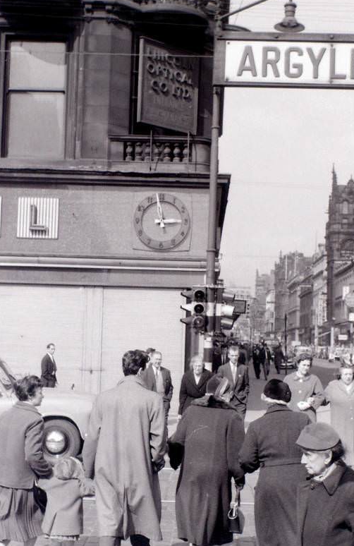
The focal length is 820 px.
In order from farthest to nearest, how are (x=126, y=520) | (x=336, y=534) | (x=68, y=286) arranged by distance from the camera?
(x=68, y=286) > (x=126, y=520) > (x=336, y=534)

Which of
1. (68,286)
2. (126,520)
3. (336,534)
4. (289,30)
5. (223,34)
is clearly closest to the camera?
(336,534)

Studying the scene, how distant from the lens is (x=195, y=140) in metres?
21.4

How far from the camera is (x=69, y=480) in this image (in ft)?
23.0

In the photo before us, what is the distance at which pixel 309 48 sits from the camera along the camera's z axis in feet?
27.6

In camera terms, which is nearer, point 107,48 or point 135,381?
point 135,381

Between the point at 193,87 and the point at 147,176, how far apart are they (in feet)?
10.8

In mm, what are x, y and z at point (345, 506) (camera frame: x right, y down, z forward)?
(837, 1164, 4043)

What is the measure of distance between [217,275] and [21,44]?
8009 millimetres

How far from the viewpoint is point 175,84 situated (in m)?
22.2

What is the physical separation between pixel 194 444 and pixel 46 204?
15231 millimetres

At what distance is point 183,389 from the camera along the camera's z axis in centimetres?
1245

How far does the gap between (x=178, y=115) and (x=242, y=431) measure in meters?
16.1

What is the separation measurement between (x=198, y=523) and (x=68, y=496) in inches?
44.8

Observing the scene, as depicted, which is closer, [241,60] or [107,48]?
[241,60]

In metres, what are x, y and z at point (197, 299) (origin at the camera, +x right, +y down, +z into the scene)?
(0.41, 0.53, 16.55)

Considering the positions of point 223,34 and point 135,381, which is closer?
point 135,381

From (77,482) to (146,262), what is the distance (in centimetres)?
1409

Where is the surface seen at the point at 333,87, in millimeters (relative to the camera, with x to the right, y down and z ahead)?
(1626, -1925, 8528)

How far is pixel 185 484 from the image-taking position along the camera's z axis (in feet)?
22.5

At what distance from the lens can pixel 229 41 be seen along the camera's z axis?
854cm

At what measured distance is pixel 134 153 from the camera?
841 inches

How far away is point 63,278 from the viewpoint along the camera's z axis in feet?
69.0
